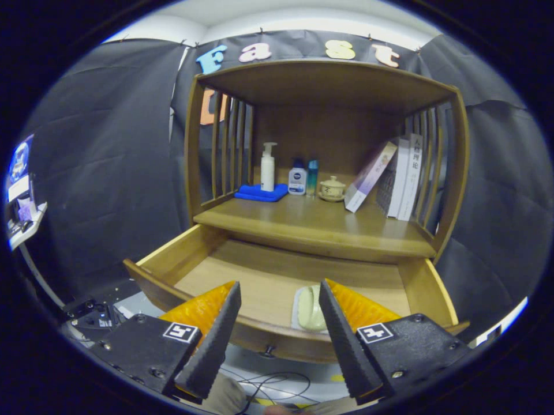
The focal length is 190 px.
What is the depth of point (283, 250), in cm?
48.6
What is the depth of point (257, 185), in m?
0.68
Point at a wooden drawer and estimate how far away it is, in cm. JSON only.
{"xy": [205, 260], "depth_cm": 42.0}
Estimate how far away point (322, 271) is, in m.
0.40
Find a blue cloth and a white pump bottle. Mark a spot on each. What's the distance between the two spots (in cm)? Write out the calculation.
Blue cloth: at (249, 192), depth ≈ 56.7 cm
White pump bottle: at (267, 160), depth ≈ 59.1 cm
Offset across the image ≈ 13.5 cm
Depth offset = 59.1 - 56.7 = 2.4 cm
Straight-line distance = √(offset across the image² + depth offset²) = √(13.5² + 2.4²) = 13.7 cm
